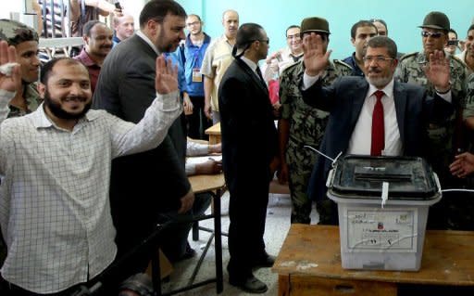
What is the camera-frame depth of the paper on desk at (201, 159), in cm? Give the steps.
Edge pixels: (186, 160), (221, 158)
True span across the view ~ 21.0 cm
Span in pixels = sqrt((221 - 186)**2 + (160 - 158)**2) = 35 px
Focal length ~ 530 px
Distance = focal length * true span / span in pixels = 530 * 21.0 / 35 = 318.0 cm
